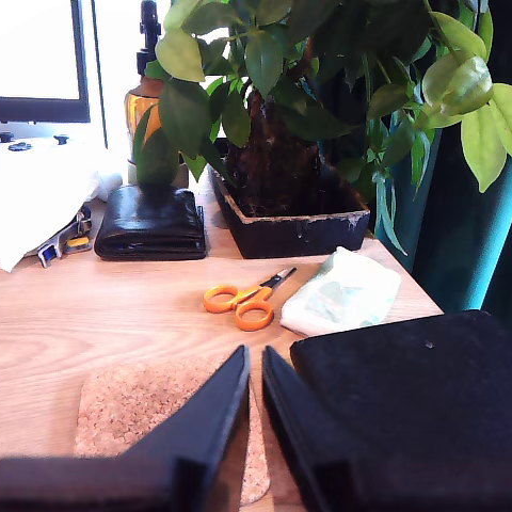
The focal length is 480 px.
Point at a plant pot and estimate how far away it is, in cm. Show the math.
Location: (288, 219)
Opposite edges: (222, 213), (363, 239)
Span in pixels = sqrt((363 - 222)^2 + (239 - 213)^2) = 143 px
True span ≈ 13.2 cm
Depth = focal length * true span / span in pixels = 480 * 13.2 / 143 = 44.3 cm
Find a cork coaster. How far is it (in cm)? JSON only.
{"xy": [143, 411], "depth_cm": 26.8}
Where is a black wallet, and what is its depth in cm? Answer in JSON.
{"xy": [152, 221], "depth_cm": 42.4}
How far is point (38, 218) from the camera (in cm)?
40.5
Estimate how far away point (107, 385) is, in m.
0.283
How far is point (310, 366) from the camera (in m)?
0.273
